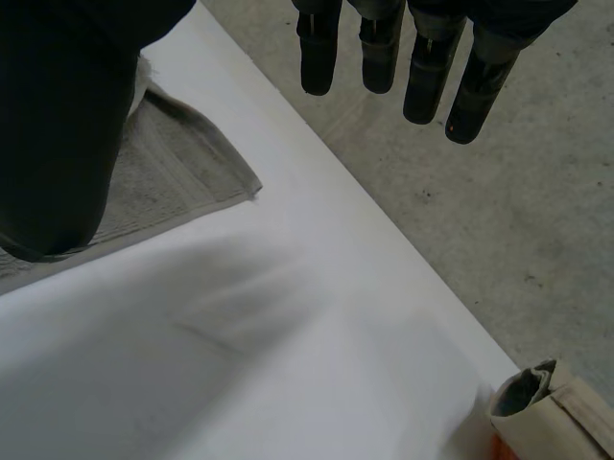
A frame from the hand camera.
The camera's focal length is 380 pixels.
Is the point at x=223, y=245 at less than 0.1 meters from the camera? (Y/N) N
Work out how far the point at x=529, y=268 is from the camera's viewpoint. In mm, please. About 584 millimeters
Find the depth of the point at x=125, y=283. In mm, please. About 203 millimeters
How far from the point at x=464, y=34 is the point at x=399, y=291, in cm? About 42.2 centimeters
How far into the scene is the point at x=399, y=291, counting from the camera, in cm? About 45.9 centimeters
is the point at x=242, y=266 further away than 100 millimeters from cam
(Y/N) Y
